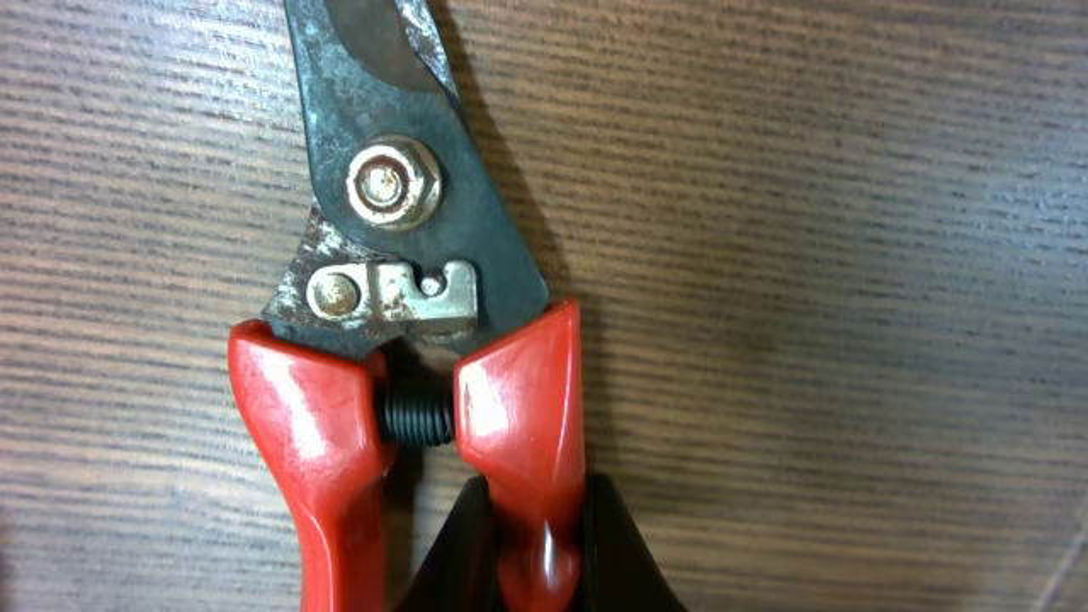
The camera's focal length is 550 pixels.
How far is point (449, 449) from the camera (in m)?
0.095
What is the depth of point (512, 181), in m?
0.083
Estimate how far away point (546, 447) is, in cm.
7.8
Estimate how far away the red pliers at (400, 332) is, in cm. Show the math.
Real span ≈ 4.6 cm
Edges: (234, 388), (543, 284)
Apparent span = √((543 - 234)² + (388 - 284)²) = 326 px
Depth = focal length × real span / apparent span = 550 × 4.6 / 326 = 7.8 cm
